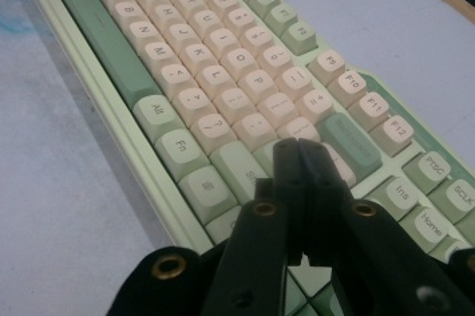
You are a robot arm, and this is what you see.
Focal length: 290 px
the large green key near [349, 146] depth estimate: 14.8 centimetres
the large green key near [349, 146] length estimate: 3.6 centimetres
